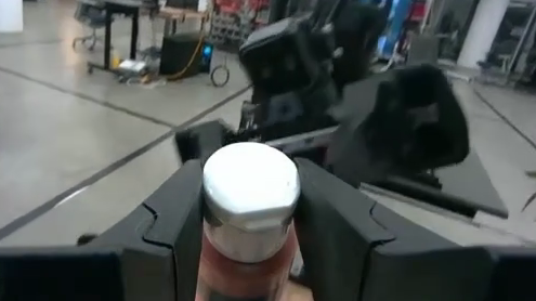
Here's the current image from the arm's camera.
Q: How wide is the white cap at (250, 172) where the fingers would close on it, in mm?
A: 24
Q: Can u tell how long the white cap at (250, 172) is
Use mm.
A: 35
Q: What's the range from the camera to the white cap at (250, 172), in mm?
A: 95
